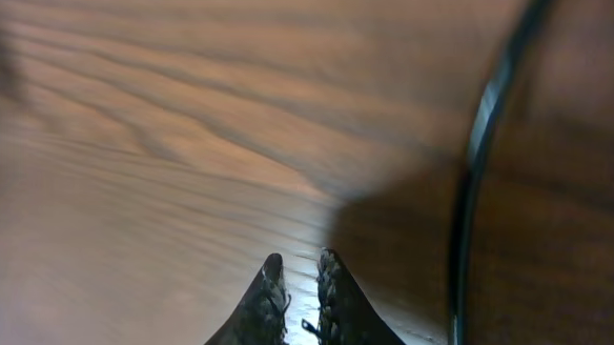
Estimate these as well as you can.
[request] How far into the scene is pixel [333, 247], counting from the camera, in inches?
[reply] 4.4 inches
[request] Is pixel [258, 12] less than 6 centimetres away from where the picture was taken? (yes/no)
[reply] no
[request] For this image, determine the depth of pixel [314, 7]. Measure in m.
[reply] 0.115 metres
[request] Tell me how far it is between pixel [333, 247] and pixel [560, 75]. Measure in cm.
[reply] 7.7 centimetres
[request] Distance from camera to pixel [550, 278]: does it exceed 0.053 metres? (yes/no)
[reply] yes
